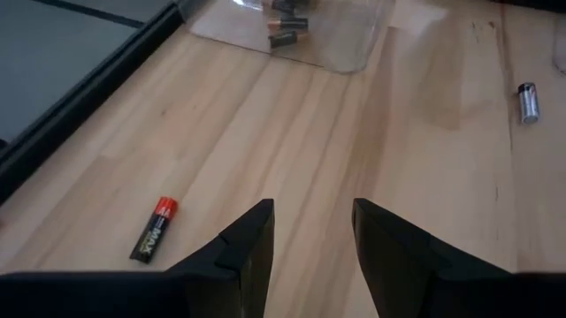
Q1. Looking at the image, how far left or right of the fingertips is the silvery battery at <528, 101>? Use centimetres. Number only. Count right as positive.
A1. +23.1

Q2. Tell me whether the red-banded battery at <156, 230> is left or right of the end effector.
A2. left

Q3. Q: Based on the wrist camera image, which vertical direction must the end effector shift to point directly at the silvery battery at <528, 101>?
A3. up

Q4. On the wrist camera, does the arm need to shift up or down to be pointed dead at the red-banded battery at <156, 230>?
A4. down

Q5. I want to know how far the red-banded battery at <156, 230> is from the camera. Use centimetres. Number only.
A5. 20.3

